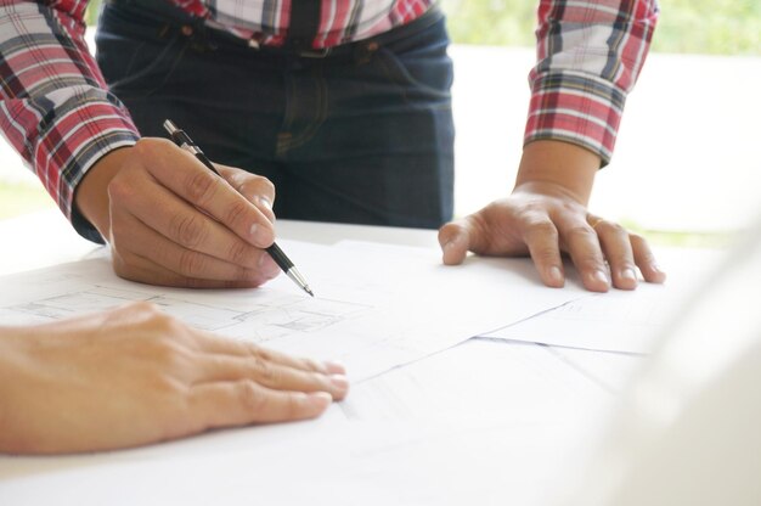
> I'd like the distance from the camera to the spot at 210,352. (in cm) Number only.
61.7
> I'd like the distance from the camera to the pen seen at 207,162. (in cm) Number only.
82.7
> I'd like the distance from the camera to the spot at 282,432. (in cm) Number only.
60.1
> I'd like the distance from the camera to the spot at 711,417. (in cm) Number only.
41.8
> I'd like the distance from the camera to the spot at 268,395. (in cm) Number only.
60.9
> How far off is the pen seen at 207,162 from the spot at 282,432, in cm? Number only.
26.8
